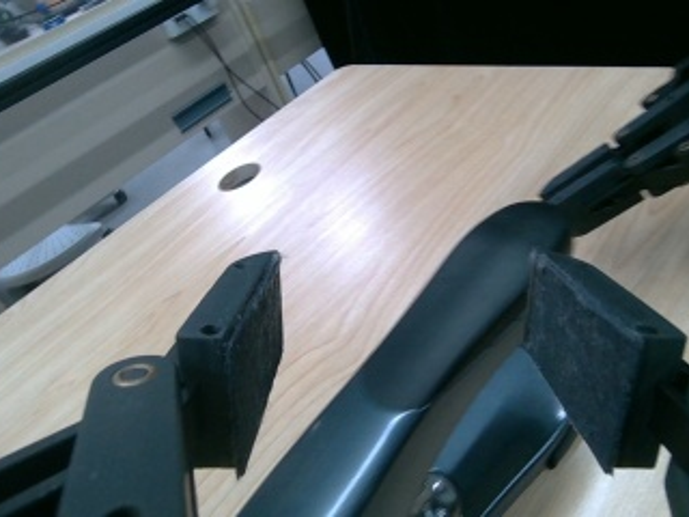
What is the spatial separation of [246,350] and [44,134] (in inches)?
59.52

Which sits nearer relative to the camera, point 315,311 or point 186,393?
point 186,393

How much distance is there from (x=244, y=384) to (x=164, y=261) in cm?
39.3

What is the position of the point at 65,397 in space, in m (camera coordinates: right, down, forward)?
(-0.205, 0.102, 0.348)

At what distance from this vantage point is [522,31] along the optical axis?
124.8 cm

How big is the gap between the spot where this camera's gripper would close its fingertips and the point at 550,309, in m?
0.036

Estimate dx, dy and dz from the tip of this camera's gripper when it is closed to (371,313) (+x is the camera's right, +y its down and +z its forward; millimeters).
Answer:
(5, 28, 187)

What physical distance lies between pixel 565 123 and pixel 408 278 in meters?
0.194

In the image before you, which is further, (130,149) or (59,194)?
(130,149)

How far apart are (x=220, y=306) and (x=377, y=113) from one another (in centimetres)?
46.5

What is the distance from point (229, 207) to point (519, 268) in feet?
1.214

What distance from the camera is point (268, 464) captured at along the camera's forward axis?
0.813ft

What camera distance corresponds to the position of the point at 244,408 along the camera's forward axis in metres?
0.078

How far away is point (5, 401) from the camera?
37.0 cm

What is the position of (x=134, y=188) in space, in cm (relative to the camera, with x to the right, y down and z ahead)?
(-96.3, -32.2, 216.4)

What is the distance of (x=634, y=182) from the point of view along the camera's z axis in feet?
0.679

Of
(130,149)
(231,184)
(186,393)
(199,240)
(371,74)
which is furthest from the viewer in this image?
(130,149)

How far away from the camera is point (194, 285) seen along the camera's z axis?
394mm

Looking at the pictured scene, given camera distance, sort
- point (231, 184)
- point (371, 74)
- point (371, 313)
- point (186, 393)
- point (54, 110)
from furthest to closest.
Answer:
point (54, 110), point (371, 74), point (231, 184), point (371, 313), point (186, 393)

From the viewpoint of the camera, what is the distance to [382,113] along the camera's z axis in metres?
0.506

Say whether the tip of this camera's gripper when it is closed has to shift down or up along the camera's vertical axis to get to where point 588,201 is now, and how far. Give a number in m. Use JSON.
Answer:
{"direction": "up", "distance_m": 0.035}

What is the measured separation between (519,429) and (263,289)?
15.8 centimetres

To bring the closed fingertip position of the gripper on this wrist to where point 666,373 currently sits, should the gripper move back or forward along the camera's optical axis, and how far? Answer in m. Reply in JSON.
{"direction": "back", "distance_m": 0.047}

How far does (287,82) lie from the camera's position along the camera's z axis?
1717 mm

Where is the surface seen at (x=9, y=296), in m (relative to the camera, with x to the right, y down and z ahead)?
(-1.245, 0.140, 1.757)

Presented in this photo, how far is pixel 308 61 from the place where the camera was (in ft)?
5.764
